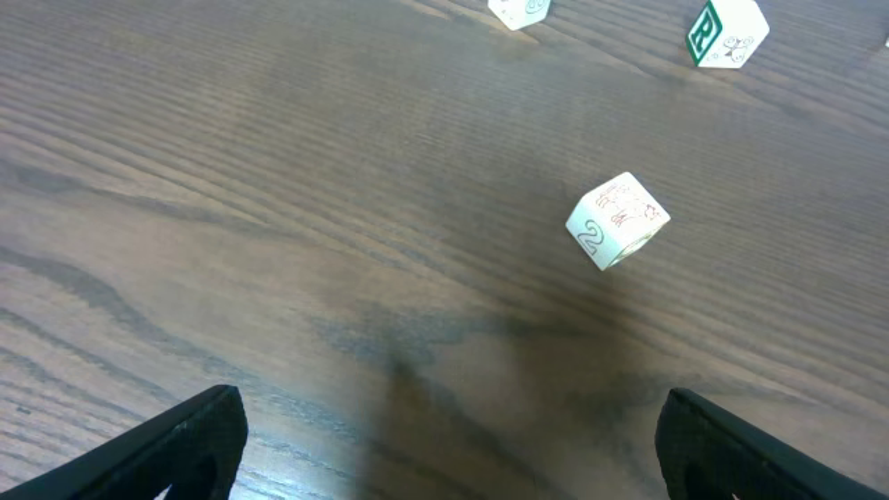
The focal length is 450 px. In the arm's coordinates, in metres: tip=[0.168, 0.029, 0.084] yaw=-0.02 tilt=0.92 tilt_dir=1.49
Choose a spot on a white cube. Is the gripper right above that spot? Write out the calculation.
White cube: at (616, 220)
Going straight down, the gripper lands at: (426, 440)
Offset right in the image: about 0.083 m
Offset up in the image: about 0.092 m
Image right, in the arm's axes = (cos(yaw), sin(yaw)) = (cos(-0.02), sin(-0.02)) = (1.000, -0.020)
Image up, in the arm's axes = (-sin(yaw), cos(yaw)) = (0.020, 1.000)
Move = offset right * image right + offset up * image up = 0.083 * (1.000, -0.020) + 0.092 * (0.020, 1.000) = (0.085, 0.090) m
Goal = tip + move = (0.168, 0.029) + (0.085, 0.090) = (0.253, 0.119) m
Length of the move = sqrt(0.085^2 + 0.090^2) = 0.124 m
Lined up (within 0.02 m)? 0.124 >= 0.02, so no
